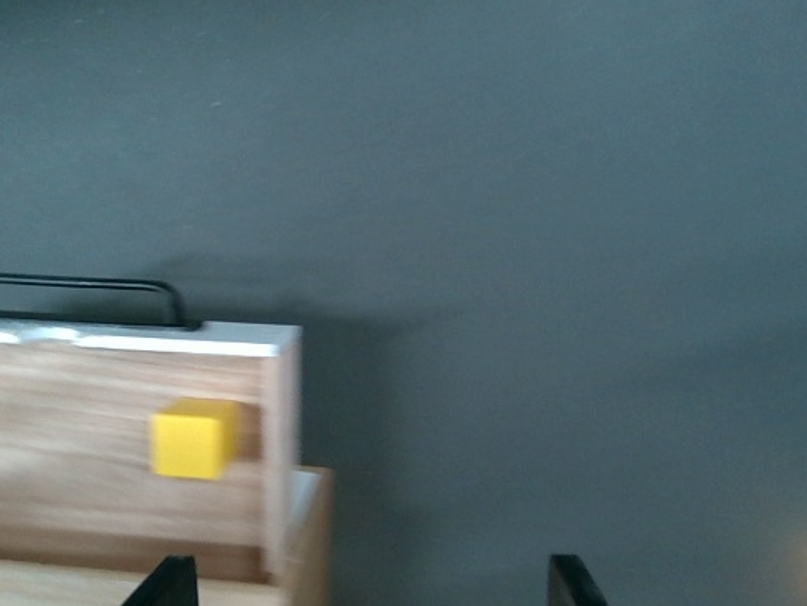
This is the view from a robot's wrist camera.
Operator: Please work out how wide the block is. Report lengths in cm. Just the number.
Robot: 6.5
Operator: Roughly how far is the box at (36, 509) from the block at (195, 433) in the actual scene in cm? Just the number.
Robot: 19.9
Operator: Tell me which of the box and the block is more distant from the lens.
Robot: box
